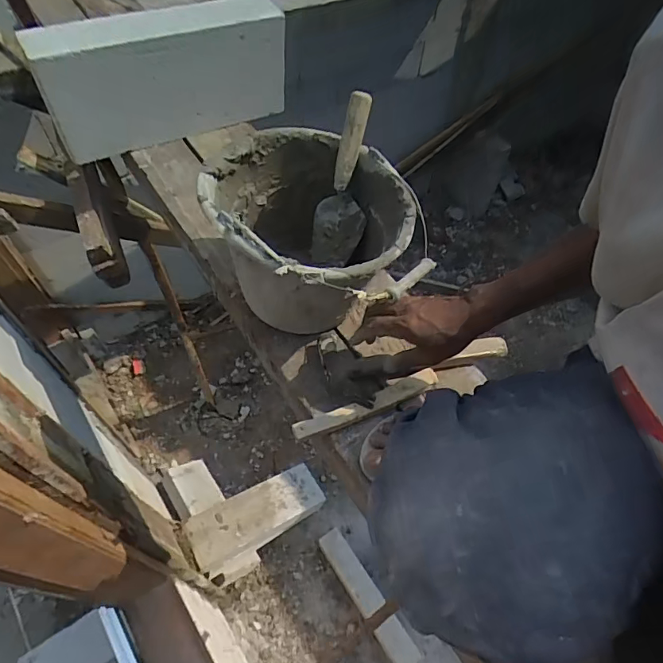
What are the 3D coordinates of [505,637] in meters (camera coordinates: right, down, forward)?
(0.072, 0.127, 0.192)

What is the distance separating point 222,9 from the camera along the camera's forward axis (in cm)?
89.2

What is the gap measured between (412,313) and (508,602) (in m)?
0.405

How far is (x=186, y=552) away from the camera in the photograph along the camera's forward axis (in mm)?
1817

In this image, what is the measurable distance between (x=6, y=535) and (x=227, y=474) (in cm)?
197.9

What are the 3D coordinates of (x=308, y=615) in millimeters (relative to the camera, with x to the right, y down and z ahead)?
(-106, 1331, 2168)

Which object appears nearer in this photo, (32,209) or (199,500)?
(32,209)

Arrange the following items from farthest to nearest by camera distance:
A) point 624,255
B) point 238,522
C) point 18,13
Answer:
point 238,522
point 18,13
point 624,255

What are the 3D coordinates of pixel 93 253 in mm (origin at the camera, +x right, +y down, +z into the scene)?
(-506, -166, 984)

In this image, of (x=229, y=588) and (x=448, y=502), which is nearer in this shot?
(x=448, y=502)

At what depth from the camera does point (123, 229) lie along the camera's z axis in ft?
4.565

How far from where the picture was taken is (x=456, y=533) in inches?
7.98

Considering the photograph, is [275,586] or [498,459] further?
[275,586]

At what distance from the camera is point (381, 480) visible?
9.71 inches

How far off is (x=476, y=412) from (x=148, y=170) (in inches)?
35.07

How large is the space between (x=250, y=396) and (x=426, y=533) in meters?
2.686

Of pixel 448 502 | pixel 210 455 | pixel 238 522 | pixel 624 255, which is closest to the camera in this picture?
pixel 448 502

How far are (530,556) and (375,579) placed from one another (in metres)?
2.318

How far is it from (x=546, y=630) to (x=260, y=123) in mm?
1113

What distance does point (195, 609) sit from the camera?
2021mm

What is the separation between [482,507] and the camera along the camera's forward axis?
0.665 ft

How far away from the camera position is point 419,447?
0.771 ft

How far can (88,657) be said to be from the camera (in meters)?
1.985
